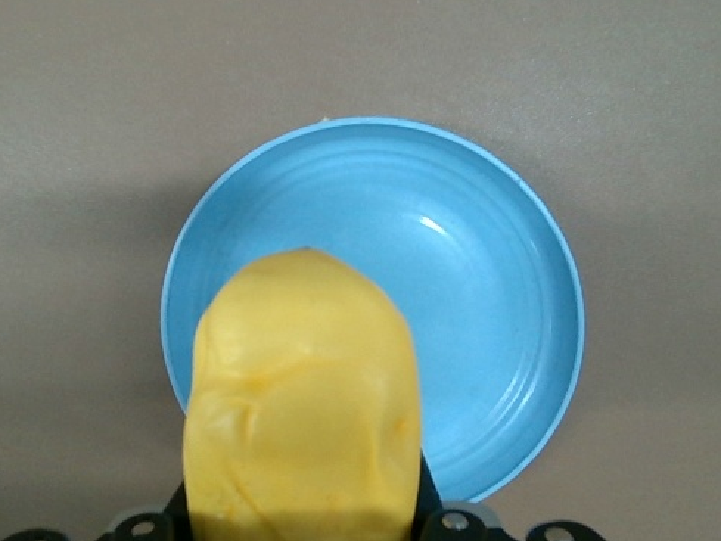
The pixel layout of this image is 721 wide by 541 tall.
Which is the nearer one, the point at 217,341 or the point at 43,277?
the point at 217,341

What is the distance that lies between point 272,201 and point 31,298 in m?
0.144

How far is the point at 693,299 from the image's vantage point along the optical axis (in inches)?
10.84

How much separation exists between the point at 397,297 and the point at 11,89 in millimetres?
220

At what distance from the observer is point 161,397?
0.305 metres

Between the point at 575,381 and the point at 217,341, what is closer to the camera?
the point at 217,341

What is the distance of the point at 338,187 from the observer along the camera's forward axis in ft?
0.898

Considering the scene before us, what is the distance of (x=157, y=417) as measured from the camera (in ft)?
1.006

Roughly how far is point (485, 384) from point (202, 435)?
0.197 metres

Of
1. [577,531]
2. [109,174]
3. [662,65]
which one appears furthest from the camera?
[109,174]

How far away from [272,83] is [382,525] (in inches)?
8.59

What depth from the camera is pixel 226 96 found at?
0.275 meters

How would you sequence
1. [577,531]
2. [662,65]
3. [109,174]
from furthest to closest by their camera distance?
[109,174]
[662,65]
[577,531]

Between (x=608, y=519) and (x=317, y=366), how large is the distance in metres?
0.257

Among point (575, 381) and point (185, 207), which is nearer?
point (575, 381)

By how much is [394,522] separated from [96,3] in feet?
0.900

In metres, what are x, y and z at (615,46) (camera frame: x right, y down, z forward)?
(0.116, -0.102, 0.258)

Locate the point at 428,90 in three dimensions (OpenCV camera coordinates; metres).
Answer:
(0.032, -0.085, 0.268)

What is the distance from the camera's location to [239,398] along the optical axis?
110mm

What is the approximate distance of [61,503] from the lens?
1.049 feet

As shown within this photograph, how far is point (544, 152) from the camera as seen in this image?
0.269m

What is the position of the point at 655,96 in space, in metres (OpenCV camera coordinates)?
(0.135, -0.080, 0.261)

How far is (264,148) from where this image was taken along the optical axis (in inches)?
9.94
